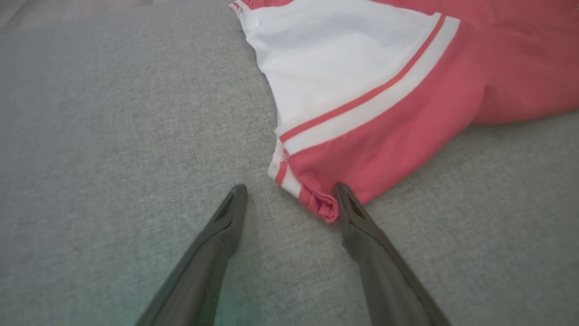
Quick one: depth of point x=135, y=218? 9.4 centimetres.
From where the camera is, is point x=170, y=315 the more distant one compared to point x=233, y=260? Nope.
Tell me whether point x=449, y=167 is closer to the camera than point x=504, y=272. Nope.
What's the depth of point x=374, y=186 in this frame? 10.2 centimetres.
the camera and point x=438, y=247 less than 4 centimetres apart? Nope.
